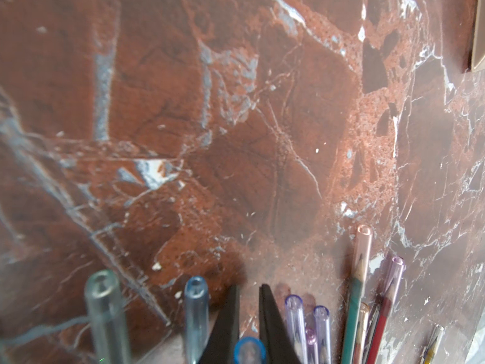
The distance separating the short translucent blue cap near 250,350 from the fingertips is 26 millimetres.
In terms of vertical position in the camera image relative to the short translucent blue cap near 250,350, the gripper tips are further up.
